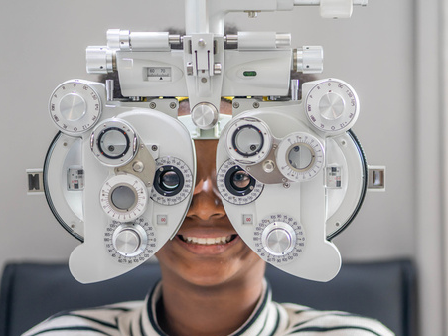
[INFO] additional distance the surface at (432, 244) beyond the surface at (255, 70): 0.54 m
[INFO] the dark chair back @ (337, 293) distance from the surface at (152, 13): 0.46 m
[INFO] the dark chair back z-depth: 1.22 m
